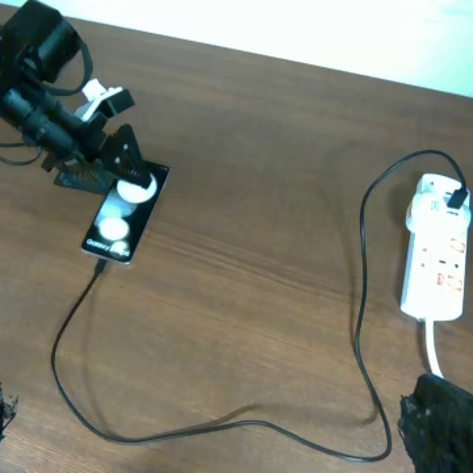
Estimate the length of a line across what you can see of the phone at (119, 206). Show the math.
Real span: about 7.0 cm
Endpoints: (104, 199), (147, 219)
Span in pixels = sqrt((147 - 104)^2 + (219 - 199)^2) = 47 px
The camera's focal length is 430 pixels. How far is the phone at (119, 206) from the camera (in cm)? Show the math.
Distance = focal length * real span / span in pixels = 430 * 7.0 / 47 = 64.0 cm
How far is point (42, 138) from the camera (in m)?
0.48
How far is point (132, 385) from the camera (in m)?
0.49
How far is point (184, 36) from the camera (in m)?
0.79
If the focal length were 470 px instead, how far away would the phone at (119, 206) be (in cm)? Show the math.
Distance = focal length * real span / span in pixels = 470 * 7.0 / 47 = 70.0 cm
